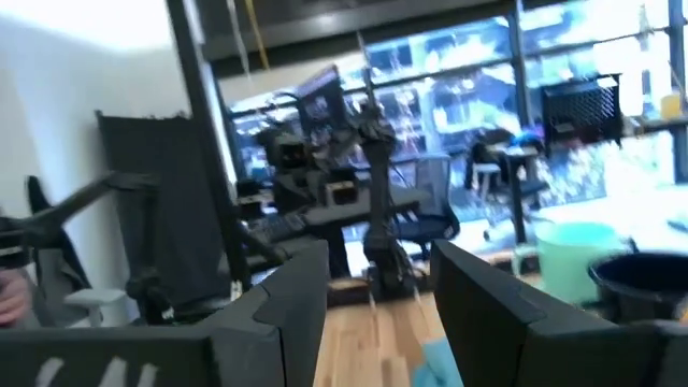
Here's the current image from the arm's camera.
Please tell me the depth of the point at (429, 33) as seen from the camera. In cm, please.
The point at (429, 33) sits about 358.1 cm away.

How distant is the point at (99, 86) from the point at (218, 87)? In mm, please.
1021 mm

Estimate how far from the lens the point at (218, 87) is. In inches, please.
Somewhere near 141.5 in.

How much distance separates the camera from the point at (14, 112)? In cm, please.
Maybe 242.4 cm.

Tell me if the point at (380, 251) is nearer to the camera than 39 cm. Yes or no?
No.

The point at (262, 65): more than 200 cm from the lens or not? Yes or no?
Yes.

